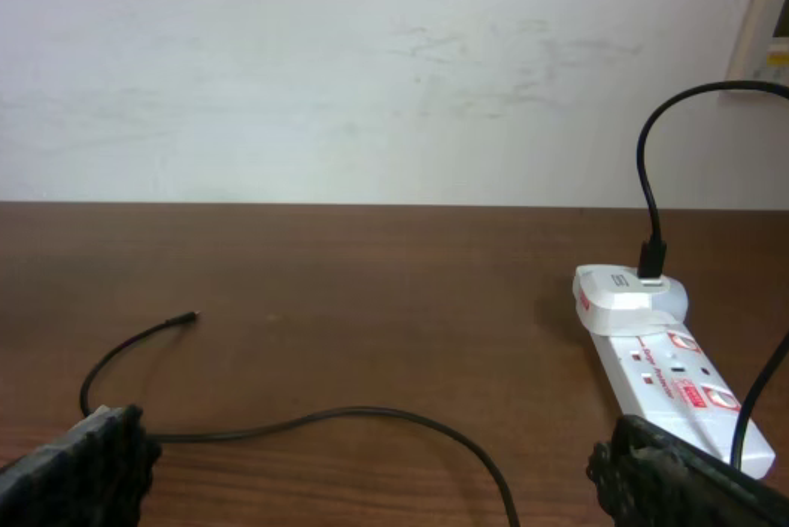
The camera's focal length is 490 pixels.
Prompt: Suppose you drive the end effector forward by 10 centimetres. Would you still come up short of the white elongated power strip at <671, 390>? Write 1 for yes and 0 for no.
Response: 1

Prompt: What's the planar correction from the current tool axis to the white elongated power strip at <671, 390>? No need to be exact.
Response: 0.18 metres to the right, then 0.13 metres down

